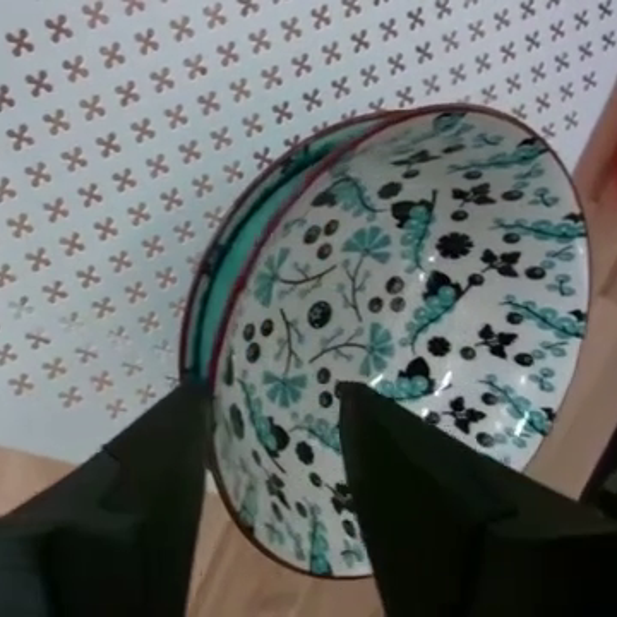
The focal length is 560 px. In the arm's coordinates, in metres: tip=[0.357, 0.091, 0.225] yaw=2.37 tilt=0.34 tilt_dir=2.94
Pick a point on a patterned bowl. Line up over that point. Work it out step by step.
Patterned bowl: at (410, 288)
Spot straight below the gripper: (191, 329)
Gap right in the image ≈ 0.069 m
Gap up in the image ≈ 0.014 m
Image right, in the arm's axes = (cos(yaw), sin(yaw)) = (cos(2.37), sin(2.37)) = (-0.717, 0.697)
Image up, in the arm's axes = (-sin(yaw), cos(yaw)) = (-0.697, -0.717)
Move = gap right × image right + gap up × image up = 0.069 × (-0.717, 0.697) + 0.014 × (-0.697, -0.717) = (-0.059, 0.038) m
Goal = tip + move = (0.357, 0.091) + (-0.059, 0.038) = (0.298, 0.129) m
Length of the move = √((-0.059)² + 0.038²) = 0.070 m
Lined up to begin with (within 0.02 m)? 0.070 ≥ 0.02, so no
